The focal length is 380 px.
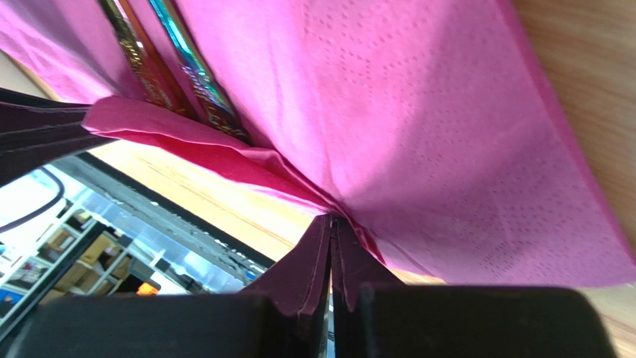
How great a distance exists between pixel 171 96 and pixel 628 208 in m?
0.130

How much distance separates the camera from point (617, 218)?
0.075 meters

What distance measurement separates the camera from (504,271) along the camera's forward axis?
0.348 feet

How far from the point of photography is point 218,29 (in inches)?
3.59

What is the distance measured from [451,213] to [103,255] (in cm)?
463.2

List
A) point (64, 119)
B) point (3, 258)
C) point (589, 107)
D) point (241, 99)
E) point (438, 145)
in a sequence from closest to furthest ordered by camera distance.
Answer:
1. point (589, 107)
2. point (438, 145)
3. point (241, 99)
4. point (64, 119)
5. point (3, 258)

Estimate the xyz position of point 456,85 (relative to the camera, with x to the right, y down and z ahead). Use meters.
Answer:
(0.025, -0.017, 0.067)

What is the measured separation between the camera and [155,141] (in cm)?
12.1

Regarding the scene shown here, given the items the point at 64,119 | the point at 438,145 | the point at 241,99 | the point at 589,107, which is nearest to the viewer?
the point at 589,107

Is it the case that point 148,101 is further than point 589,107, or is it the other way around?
point 148,101

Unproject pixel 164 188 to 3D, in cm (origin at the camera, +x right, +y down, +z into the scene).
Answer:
(-11.2, 0.7, 28.2)

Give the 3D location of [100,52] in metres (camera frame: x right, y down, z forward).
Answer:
(-0.077, -0.045, 0.137)

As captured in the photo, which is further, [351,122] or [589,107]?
[351,122]

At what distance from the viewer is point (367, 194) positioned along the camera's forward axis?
0.110 m

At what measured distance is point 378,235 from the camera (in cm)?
13.1

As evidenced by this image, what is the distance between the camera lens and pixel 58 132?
13.8 cm

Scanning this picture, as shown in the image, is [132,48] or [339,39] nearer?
[339,39]

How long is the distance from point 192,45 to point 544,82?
0.083 m

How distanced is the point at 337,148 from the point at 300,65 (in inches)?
1.02

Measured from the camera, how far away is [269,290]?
79mm

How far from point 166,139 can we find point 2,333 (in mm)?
4579

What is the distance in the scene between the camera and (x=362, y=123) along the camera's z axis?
89 millimetres

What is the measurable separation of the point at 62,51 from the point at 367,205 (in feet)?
0.452
